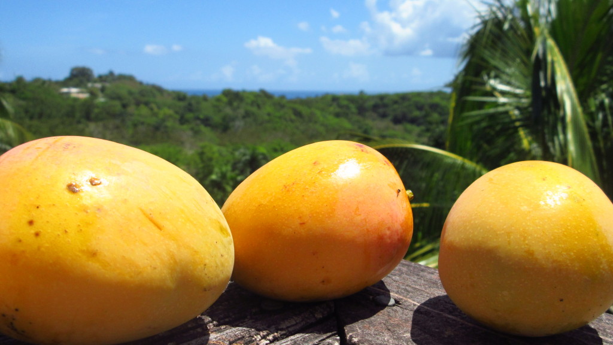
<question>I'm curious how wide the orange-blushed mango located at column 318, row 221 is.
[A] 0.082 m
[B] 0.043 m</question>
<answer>A</answer>
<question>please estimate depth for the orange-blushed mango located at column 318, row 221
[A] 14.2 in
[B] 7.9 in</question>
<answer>A</answer>
